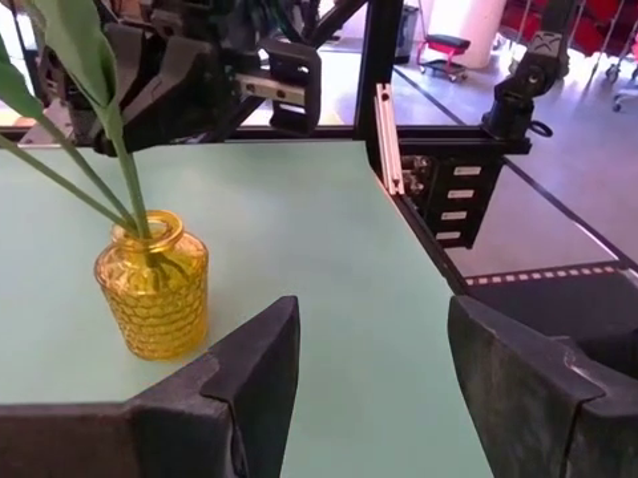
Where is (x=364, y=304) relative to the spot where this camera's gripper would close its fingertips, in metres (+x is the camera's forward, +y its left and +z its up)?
(0.271, -0.026, -0.038)

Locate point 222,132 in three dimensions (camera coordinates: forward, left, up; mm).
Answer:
(585, 129, 144)

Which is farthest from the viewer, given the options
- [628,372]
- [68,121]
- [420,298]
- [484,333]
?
[628,372]

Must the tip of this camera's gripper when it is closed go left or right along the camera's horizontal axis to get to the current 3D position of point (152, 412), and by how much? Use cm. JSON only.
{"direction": "left", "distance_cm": 2.9}

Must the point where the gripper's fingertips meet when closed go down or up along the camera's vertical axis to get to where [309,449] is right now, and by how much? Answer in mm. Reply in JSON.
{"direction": "down", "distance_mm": 113}

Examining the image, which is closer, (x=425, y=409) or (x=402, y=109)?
(x=425, y=409)

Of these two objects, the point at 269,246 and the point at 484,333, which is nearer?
the point at 484,333

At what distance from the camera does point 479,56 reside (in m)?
4.032

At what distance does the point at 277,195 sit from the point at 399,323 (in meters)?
0.223

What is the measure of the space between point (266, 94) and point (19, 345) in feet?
0.832

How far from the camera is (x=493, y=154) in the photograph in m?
0.671

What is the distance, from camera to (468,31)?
3919mm

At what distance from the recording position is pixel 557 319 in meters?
1.513

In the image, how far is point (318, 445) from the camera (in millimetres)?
273

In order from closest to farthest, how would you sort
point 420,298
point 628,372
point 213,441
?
point 213,441
point 420,298
point 628,372

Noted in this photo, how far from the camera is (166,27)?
0.255 m

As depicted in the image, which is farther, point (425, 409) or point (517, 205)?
point (517, 205)

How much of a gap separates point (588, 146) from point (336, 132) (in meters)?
3.066

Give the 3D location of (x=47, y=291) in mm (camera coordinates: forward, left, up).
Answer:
(361, 225, -44)

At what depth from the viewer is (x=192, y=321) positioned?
31.1cm

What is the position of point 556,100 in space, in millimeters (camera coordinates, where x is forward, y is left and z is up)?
(3816, -2155, 1261)

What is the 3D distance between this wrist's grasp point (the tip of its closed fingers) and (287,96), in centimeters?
19.6

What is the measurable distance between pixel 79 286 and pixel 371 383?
25.7 centimetres

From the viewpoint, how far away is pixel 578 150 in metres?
2.905

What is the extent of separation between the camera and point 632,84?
422.2 centimetres

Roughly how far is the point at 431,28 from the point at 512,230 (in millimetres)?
2764

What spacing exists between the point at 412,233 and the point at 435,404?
0.214 metres
